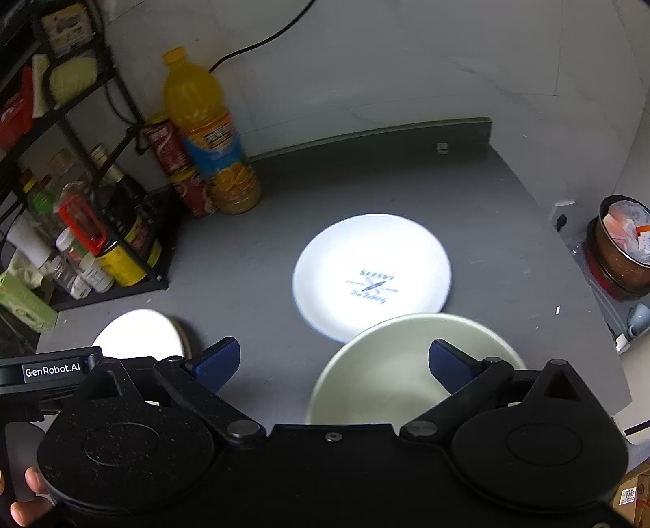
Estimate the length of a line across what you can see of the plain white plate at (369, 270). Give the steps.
Actual size ~ 17.0 cm
Edge pixels: (294, 298), (443, 248)
Size in the image = sqrt((443 - 294)**2 + (298 - 248)**2) = 157 px
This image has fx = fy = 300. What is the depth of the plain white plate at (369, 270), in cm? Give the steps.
Depth = focal length * actual size / size in the image = 300 * 17.0 / 157 = 32.5 cm
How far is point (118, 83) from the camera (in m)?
0.302
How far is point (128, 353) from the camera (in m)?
0.327
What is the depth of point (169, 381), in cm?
7.2
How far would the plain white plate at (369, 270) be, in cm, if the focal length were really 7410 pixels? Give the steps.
Depth = focal length * actual size / size in the image = 7410 * 17.0 / 157 = 802.4 cm
